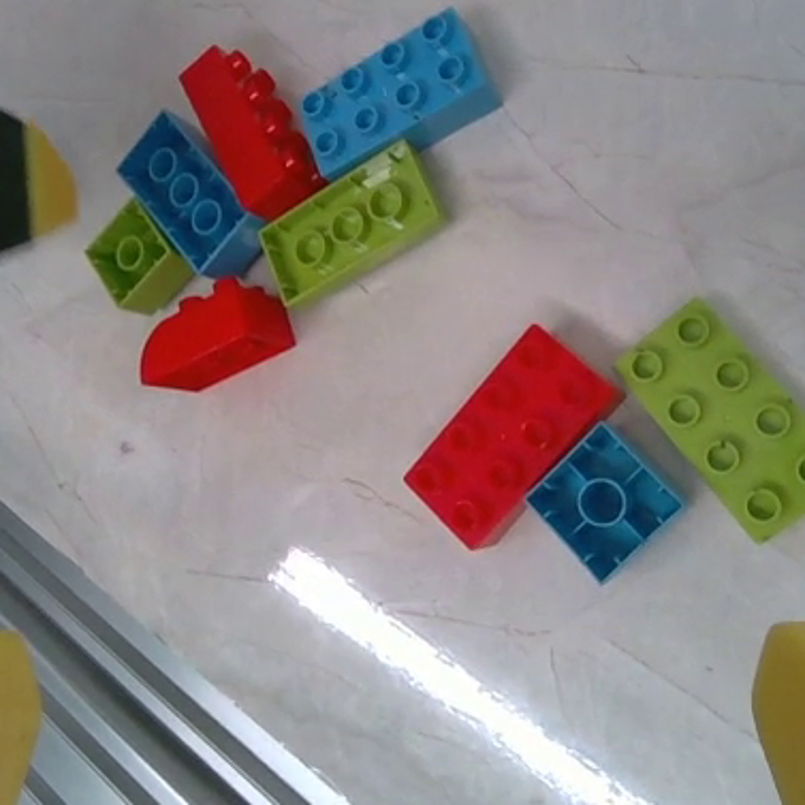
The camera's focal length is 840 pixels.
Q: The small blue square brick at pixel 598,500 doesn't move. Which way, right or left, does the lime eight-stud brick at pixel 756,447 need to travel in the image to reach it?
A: left
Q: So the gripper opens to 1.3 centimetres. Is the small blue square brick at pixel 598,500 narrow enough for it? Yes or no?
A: no
